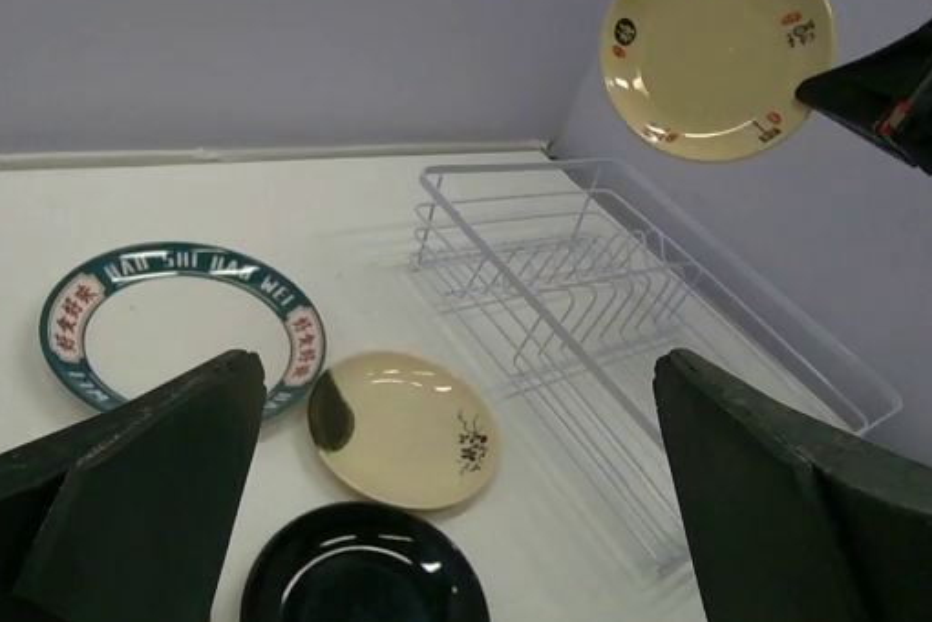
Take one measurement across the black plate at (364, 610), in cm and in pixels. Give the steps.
Actual span ≈ 14.7 cm
Edge pixels: (242, 604), (485, 604)
Span in the image = 485 − 242 = 243 px
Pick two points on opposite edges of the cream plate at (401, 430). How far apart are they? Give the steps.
Actual span ≈ 15.0 cm
Edge pixels: (311, 396), (496, 465)
Span in the image = √((496 − 311)² + (465 − 396)²) = 197 px
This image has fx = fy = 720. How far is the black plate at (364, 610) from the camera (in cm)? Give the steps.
Distance = focal length × actual span / span in the image = 720 × 14.7 / 243 = 43.6 cm
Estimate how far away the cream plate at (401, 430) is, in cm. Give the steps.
Distance = focal length × actual span / span in the image = 720 × 15.0 / 197 = 54.8 cm
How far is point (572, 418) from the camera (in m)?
0.640
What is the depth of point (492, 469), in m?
0.546
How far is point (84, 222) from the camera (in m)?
0.603
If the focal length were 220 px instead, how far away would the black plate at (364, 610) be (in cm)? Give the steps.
Distance = focal length × actual span / span in the image = 220 × 14.7 / 243 = 13.3 cm
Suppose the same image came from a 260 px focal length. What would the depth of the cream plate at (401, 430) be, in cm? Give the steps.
Distance = focal length × actual span / span in the image = 260 × 15.0 / 197 = 19.8 cm
